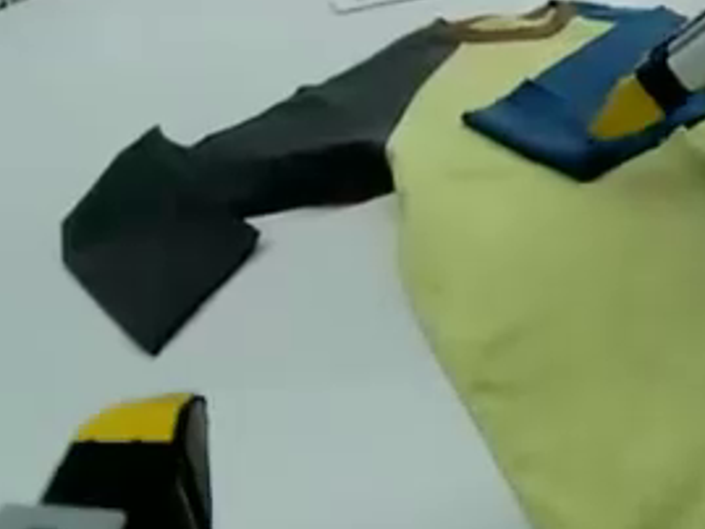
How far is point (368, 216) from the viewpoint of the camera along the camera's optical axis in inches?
11.71

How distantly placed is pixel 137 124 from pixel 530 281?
1.102 ft

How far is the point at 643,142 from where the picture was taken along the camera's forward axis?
0.284 meters

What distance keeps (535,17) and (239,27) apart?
0.303 meters

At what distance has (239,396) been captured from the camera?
231mm

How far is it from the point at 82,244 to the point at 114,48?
1.196ft

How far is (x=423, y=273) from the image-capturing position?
25.8cm

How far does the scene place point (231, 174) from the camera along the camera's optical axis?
32.3cm

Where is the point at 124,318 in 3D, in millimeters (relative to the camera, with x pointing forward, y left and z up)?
(271, 120, -31)

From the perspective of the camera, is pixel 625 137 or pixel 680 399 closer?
pixel 680 399

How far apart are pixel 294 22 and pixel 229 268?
1.109 ft

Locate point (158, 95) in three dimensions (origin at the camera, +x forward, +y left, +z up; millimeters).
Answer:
(451, 177, 136)

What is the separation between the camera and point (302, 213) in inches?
12.14

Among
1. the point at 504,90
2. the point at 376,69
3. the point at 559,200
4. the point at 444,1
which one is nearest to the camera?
the point at 559,200

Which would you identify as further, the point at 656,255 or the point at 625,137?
the point at 625,137

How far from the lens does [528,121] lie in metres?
0.314

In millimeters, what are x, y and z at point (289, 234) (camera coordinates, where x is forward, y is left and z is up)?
(297, 34, 15)

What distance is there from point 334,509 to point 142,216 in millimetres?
202

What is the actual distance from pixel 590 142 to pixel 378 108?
14.5 centimetres

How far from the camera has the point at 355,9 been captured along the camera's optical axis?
523mm

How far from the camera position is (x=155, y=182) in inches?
12.64

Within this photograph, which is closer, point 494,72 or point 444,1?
point 494,72

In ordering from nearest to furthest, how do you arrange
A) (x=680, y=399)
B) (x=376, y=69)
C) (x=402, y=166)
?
(x=680, y=399)
(x=402, y=166)
(x=376, y=69)
